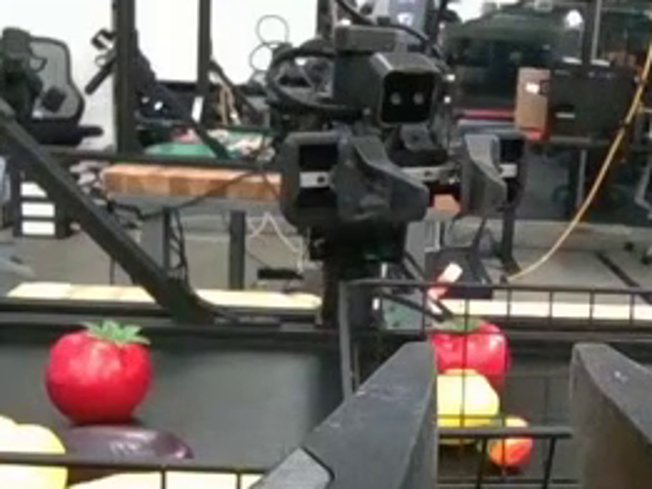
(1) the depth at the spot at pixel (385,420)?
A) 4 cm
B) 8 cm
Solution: B)
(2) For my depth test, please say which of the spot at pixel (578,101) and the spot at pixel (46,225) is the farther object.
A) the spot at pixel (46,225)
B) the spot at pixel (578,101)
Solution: B)
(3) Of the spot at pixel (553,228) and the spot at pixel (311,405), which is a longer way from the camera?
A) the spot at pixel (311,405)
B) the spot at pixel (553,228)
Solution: B)
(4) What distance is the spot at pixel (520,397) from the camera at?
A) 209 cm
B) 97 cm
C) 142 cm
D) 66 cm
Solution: D)
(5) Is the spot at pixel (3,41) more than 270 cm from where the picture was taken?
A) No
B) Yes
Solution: A)
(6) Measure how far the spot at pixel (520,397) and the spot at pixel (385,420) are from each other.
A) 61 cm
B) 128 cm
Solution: A)
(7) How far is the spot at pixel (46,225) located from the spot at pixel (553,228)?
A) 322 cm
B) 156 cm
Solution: A)
